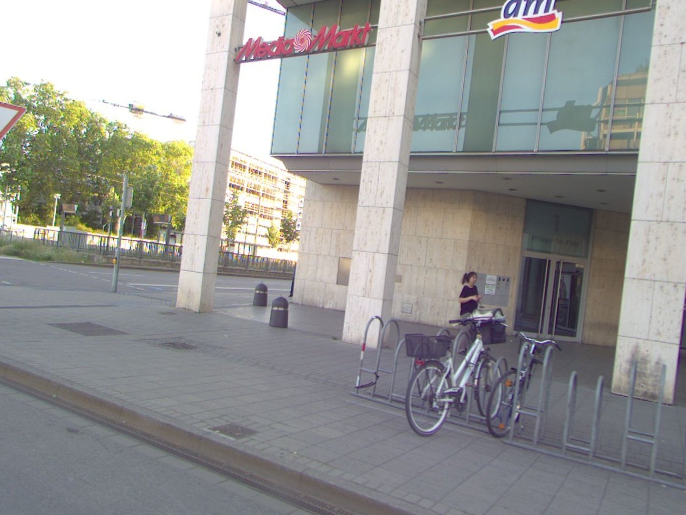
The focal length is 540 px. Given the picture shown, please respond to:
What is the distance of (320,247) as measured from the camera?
61.6ft

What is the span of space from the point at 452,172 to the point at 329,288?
245 inches

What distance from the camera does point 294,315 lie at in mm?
15917

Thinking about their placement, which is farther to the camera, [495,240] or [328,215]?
[328,215]

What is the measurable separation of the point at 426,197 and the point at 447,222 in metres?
1.05

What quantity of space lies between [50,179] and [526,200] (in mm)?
75140

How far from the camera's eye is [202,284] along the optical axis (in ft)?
44.5

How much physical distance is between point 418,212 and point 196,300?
7.57m

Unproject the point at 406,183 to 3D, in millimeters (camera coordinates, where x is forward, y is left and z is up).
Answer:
(11387, -1326, 1502)

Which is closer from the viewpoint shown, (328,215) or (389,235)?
(389,235)

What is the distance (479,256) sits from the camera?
54.3 feet

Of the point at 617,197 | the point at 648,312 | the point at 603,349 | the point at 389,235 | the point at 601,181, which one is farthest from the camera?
the point at 603,349

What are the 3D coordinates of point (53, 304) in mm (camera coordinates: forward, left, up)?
(12226, 6713, -1035)

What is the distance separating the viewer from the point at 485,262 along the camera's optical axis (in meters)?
16.6

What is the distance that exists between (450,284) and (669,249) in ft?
27.5

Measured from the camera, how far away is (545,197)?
53.0ft

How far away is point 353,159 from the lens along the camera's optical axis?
15.7 meters

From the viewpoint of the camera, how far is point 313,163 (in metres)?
16.5

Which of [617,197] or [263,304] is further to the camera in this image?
[263,304]

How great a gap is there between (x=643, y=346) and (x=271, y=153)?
1176 cm

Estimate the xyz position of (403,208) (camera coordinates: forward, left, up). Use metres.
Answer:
(11.37, -1.27, 0.98)

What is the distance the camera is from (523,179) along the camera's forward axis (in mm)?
14074

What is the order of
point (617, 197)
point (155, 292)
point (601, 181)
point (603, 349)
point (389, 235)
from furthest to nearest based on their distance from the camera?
point (155, 292) > point (603, 349) > point (617, 197) > point (601, 181) > point (389, 235)
